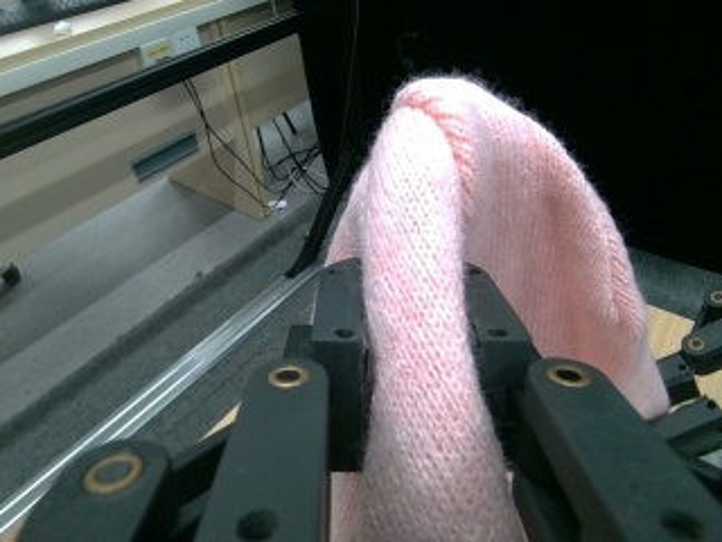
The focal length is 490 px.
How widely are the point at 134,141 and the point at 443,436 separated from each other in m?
1.374

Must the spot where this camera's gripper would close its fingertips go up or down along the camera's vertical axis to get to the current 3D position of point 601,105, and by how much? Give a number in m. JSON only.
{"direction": "up", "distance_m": 0.399}

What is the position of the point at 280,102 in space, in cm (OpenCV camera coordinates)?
(-26.6, -55.6, 160.7)

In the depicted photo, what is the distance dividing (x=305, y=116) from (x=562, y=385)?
7.720 ft

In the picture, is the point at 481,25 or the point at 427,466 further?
the point at 481,25

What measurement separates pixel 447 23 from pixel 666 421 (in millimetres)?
1253

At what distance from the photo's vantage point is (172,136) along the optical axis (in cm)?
133.5

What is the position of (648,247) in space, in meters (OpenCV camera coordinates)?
(0.777, -0.064, 1.334)

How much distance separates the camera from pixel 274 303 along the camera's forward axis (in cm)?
139.8

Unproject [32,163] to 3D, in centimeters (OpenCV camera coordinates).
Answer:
(-74.4, -24.3, 107.9)

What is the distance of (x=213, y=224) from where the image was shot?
170.5 cm

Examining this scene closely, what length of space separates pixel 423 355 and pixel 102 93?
36.45 inches

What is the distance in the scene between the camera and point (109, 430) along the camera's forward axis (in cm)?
111.6

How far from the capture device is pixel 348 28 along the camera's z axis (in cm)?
129.6

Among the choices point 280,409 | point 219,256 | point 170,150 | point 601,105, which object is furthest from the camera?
point 219,256

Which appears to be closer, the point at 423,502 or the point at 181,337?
the point at 423,502

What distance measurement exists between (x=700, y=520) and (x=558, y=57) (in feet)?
4.236

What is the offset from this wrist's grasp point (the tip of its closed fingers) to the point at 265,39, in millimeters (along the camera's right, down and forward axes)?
(-220, -518, 956)

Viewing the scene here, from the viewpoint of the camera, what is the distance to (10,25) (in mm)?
1070

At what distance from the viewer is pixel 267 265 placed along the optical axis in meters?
1.525

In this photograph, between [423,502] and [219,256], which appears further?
[219,256]

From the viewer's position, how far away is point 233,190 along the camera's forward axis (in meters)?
1.709

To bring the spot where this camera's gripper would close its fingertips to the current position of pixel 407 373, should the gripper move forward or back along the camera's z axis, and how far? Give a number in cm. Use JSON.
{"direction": "back", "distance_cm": 3.5}

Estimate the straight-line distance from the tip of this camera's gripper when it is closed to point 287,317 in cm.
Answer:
127.1

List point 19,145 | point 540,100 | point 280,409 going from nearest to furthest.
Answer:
point 280,409 < point 19,145 < point 540,100

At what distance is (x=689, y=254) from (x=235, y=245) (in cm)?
130.9

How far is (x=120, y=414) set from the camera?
1.143m
